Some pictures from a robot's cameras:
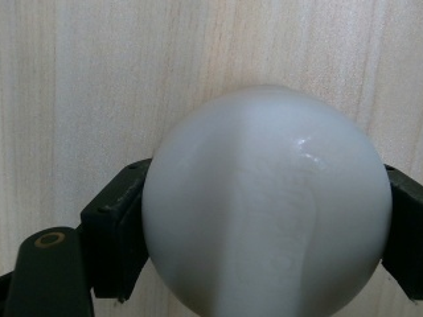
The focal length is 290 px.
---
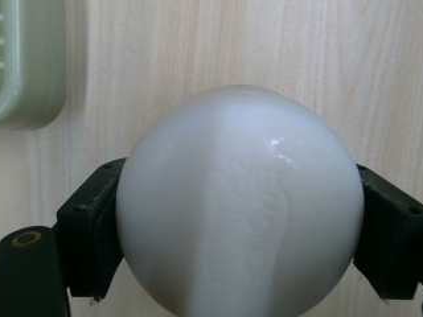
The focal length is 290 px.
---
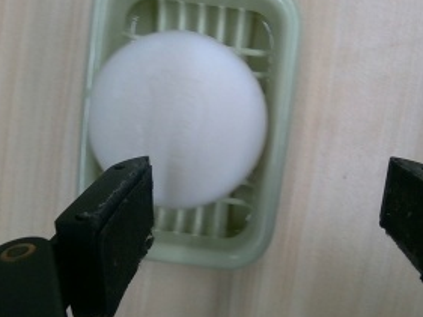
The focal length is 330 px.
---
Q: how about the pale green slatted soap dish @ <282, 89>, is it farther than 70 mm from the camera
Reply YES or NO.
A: YES
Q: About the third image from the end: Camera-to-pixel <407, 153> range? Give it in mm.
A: About 98 mm
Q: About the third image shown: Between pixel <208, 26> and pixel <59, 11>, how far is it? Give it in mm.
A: About 75 mm
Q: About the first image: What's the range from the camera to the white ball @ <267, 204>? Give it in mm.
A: About 64 mm
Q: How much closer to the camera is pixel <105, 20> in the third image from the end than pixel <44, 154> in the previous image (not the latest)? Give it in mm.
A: 46 mm
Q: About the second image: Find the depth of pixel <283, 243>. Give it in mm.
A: About 68 mm
